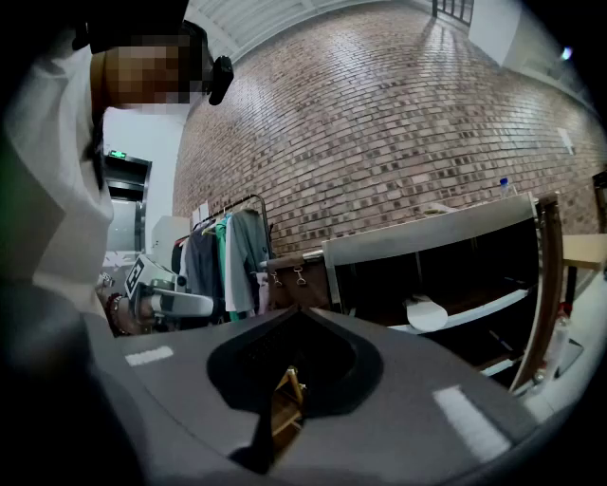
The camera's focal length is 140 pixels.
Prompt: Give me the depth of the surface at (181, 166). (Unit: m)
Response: Depth: 2.11m.

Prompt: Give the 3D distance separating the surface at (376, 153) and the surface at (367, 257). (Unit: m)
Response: Straight line: 0.79m.

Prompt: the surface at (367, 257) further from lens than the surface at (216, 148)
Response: No

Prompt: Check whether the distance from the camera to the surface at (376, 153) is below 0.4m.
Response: No

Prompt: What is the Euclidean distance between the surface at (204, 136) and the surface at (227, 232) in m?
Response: roughly 2.28m

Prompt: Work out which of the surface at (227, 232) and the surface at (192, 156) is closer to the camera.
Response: The surface at (227, 232), I think.

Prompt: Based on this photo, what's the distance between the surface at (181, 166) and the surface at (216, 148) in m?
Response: About 1.37m apart.

